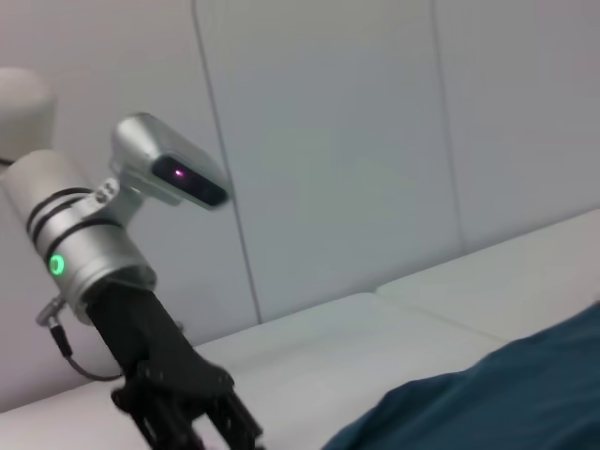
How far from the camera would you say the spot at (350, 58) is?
34.1 inches.

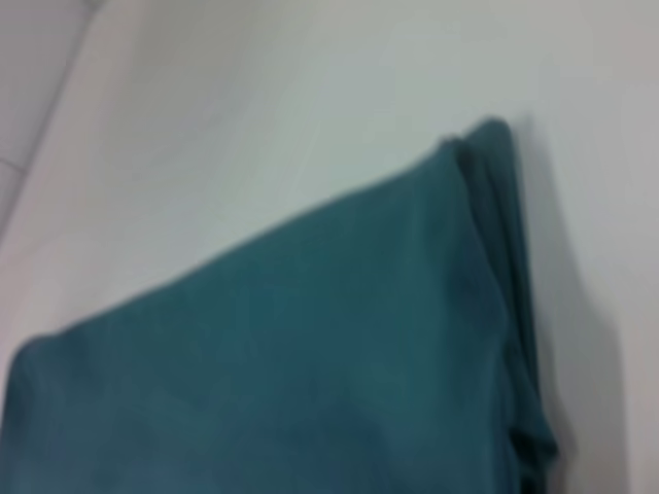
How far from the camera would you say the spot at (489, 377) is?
10.0 inches.

